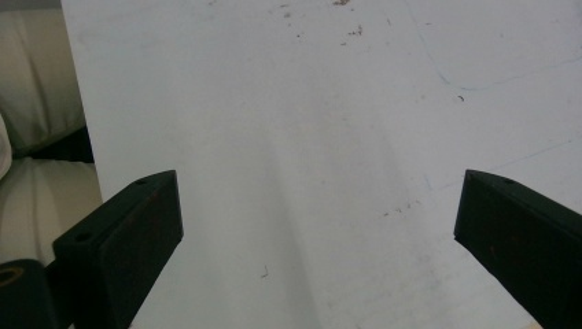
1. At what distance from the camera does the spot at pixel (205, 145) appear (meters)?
roughly 0.236 m
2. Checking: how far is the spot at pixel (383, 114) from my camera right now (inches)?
roughly 10.2 in
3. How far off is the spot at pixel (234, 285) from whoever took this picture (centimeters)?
roughly 21.5 cm
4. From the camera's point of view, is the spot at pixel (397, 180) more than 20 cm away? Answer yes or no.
yes
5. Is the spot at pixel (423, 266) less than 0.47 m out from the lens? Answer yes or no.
yes
